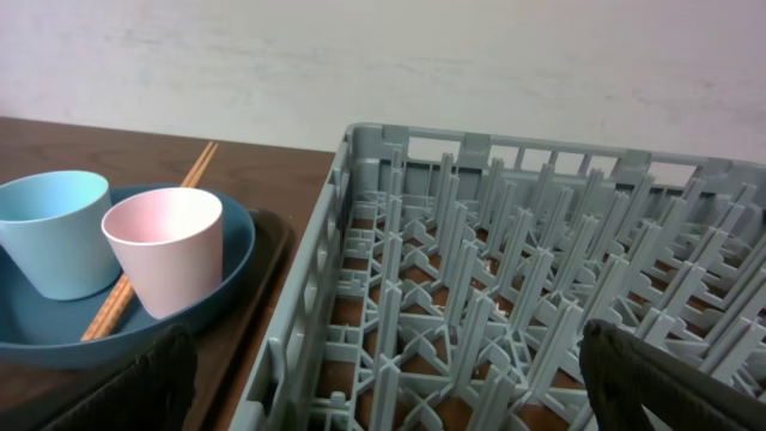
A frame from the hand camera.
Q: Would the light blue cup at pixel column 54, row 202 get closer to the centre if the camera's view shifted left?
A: yes
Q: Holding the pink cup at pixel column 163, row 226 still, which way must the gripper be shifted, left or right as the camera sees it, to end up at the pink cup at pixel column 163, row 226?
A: left
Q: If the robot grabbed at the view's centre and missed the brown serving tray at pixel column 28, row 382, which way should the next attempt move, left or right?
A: left
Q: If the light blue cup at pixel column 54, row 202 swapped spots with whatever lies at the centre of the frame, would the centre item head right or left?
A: left
